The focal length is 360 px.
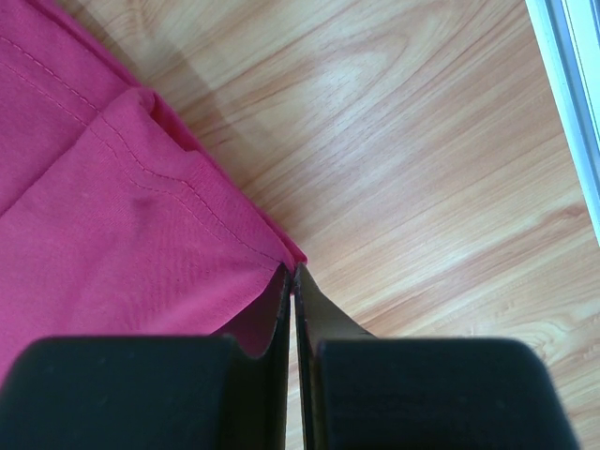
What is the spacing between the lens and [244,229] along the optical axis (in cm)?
15.0

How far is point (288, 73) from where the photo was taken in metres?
0.125

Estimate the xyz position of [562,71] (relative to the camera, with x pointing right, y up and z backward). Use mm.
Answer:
(100, 57, -135)

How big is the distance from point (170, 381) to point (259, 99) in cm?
11.3

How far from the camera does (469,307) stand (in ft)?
0.624

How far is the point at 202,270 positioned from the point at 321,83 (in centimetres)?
9.1

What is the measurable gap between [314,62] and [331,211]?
59 millimetres

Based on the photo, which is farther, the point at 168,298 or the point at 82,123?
the point at 168,298

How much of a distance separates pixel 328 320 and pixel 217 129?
8.2 cm

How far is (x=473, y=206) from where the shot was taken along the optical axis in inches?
6.28

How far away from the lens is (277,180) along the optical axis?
0.145 m

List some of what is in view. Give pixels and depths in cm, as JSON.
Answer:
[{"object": "metal rail", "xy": [577, 84], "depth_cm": 13.9}]

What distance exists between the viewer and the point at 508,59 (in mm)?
130

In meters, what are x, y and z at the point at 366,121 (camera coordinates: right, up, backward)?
(0.026, 0.038, -0.136)

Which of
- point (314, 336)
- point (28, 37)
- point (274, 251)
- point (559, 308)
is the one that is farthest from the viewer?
point (559, 308)

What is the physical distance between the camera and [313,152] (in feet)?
0.461

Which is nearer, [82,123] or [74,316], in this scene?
[82,123]

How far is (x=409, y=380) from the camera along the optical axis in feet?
0.104
